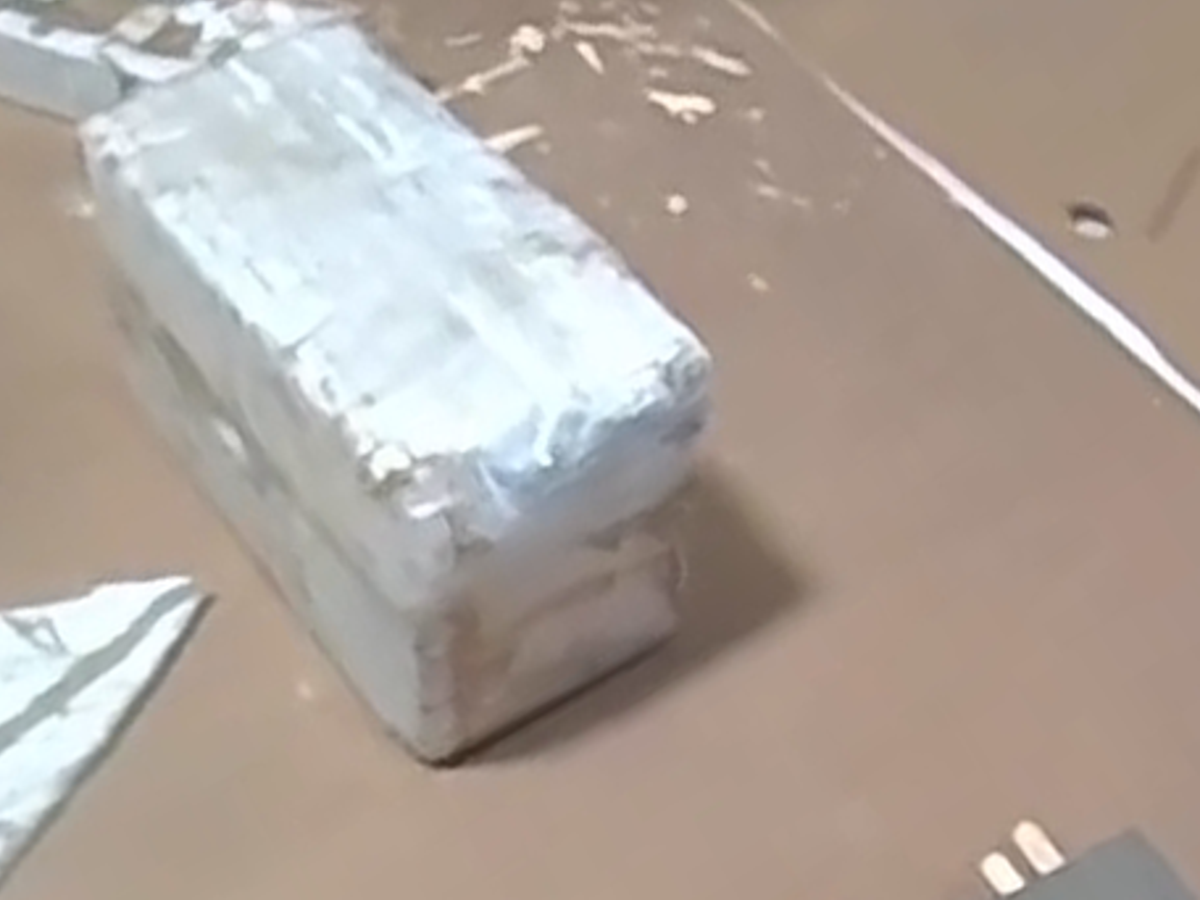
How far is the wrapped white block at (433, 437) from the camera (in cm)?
63.9
